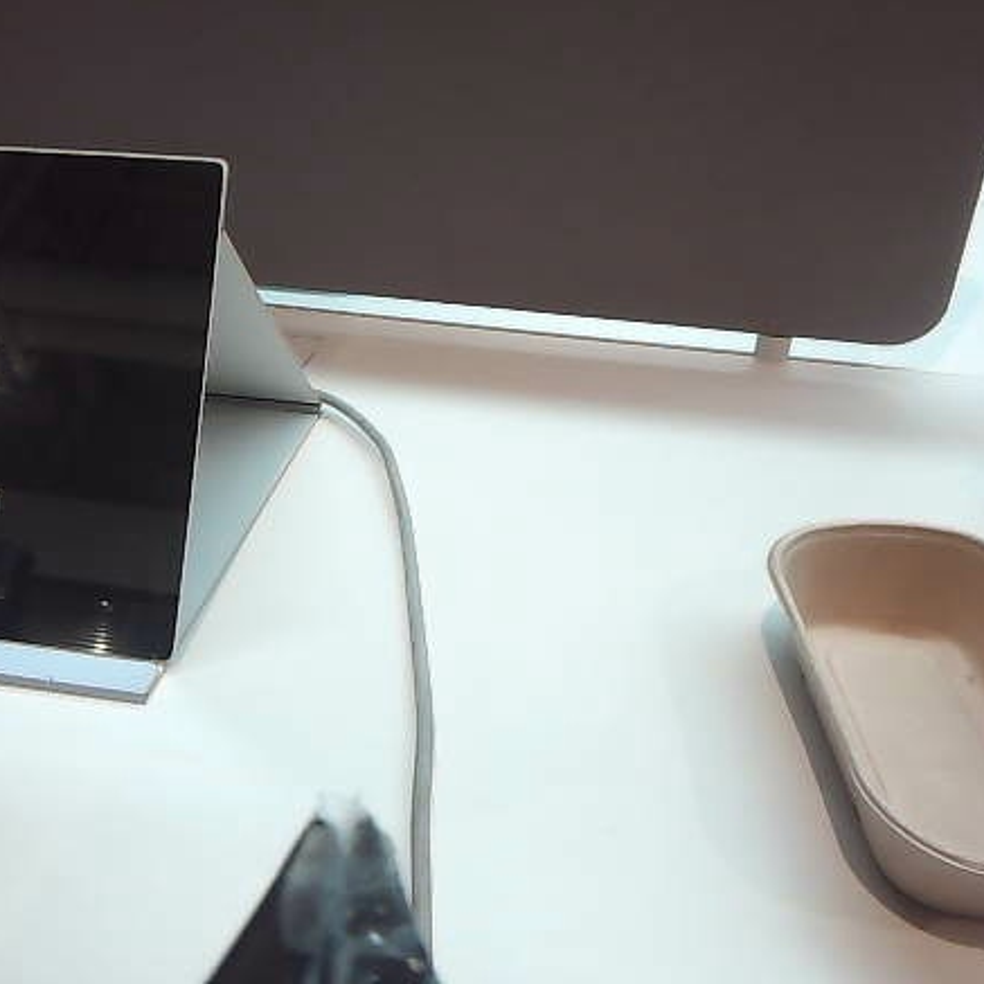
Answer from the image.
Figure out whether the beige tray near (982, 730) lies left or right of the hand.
right
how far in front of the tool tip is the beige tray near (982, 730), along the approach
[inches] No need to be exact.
about 9 inches
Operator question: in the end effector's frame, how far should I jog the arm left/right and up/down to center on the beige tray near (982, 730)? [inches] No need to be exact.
9 inches right; 10 inches down
